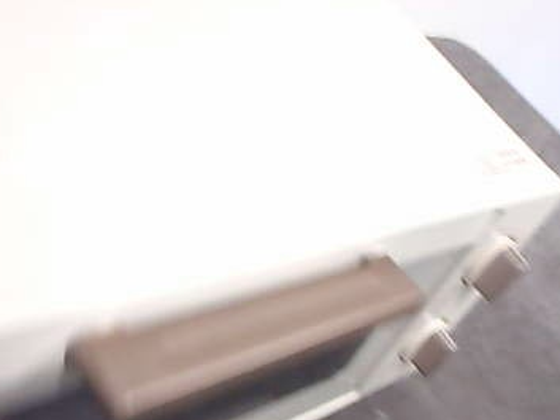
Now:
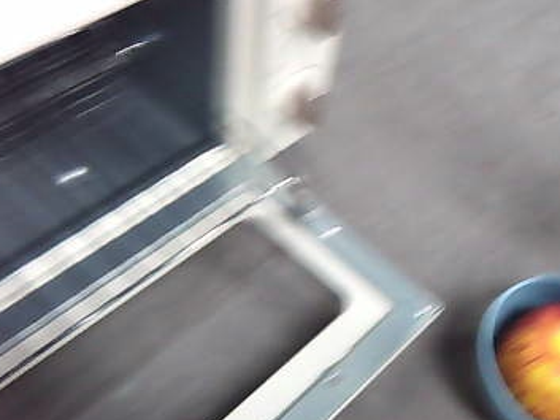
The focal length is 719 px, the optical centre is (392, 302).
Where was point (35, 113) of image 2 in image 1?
hidden
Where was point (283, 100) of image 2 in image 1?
[416, 343]
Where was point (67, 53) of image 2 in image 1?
hidden
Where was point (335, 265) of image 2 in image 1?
out of view
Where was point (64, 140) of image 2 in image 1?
hidden
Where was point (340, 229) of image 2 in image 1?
out of view
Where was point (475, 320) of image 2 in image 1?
out of view
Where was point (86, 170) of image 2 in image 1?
hidden
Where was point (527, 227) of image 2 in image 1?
out of view
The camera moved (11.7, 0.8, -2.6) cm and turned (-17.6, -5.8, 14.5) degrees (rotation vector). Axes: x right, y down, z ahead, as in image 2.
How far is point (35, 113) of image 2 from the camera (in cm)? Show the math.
In image 1: hidden, so can't triangulate
Depth ~ 46.1 cm
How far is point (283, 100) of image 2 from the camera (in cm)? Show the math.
In image 1: (416, 343)
Lens distortion: small
Without the rotation = (416, 343) rotated by (17.6, 5.8, -14.5) degrees = (472, 103)
Parallax in x = 472 - 283 = 189 px
Pixels from centre = 472 - 392 = 80 px
Depth = (focal length * move right - pixels from centre * move ahead) / parallax = (719 * 11.7 - 80 * (-2.6)) / 189 = (8412.3 - (-208)) / 189 = 8620.3 / 189 = 45.6 cm
